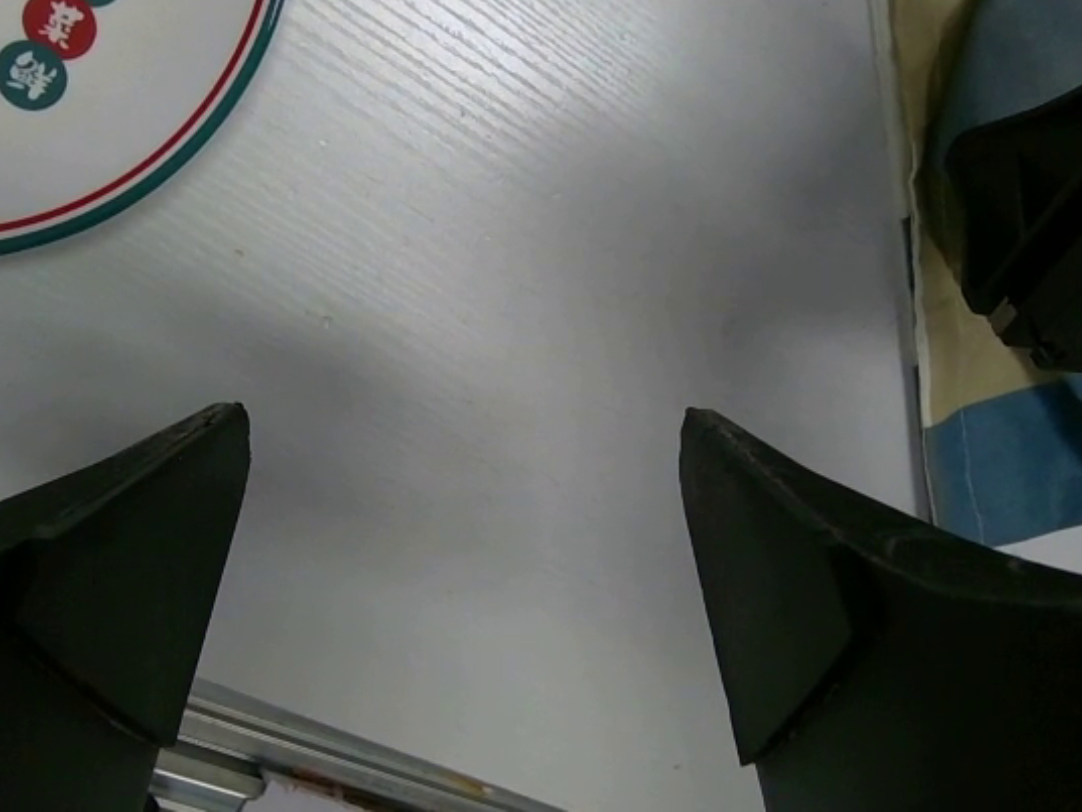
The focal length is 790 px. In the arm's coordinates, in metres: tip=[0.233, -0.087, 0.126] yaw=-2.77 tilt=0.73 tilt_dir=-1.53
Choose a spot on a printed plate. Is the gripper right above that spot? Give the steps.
Printed plate: at (59, 25)
Spot straight below the gripper: (376, 317)
Error right in the picture ≈ -0.086 m
Error up in the picture ≈ 0.087 m
Picture right, in the arm's axes = (cos(yaw), sin(yaw)) = (cos(-2.77), sin(-2.77)) = (-0.932, -0.363)
Picture up, in the arm's axes = (-sin(yaw), cos(yaw)) = (0.363, -0.932)
Move = error right × picture right + error up × picture up = -0.086 × (-0.932, -0.363) + 0.087 × (0.363, -0.932) = (0.112, -0.050) m
Target = tip + move = (0.233, -0.087) + (0.112, -0.050) = (0.345, -0.137) m
Distance to move = √(0.112² + (-0.050)²) = 0.123 m
Lined up (within 0.02 m)? 0.123 ≥ 0.02, so no
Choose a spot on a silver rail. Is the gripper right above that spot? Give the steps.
Silver rail: at (325, 752)
Spot straight below the gripper: (376, 317)
Error right in the picture ≈ -0.024 m
Error up in the picture ≈ -0.166 m
Picture right, in the arm's axes = (cos(yaw), sin(yaw)) = (cos(-2.77), sin(-2.77)) = (-0.932, -0.363)
Picture up, in the arm's axes = (-sin(yaw), cos(yaw)) = (0.363, -0.932)
Move = error right × picture right + error up × picture up = -0.024 × (-0.932, -0.363) + (-0.166) × (0.363, -0.932) = (-0.038, 0.163) m
Target = tip + move = (0.233, -0.087) + (-0.038, 0.163) = (0.195, 0.076) m
Distance to move = √((-0.038)² + 0.163²) = 0.167 m
Lined up (within 0.02 m)? 0.167 ≥ 0.02, so no
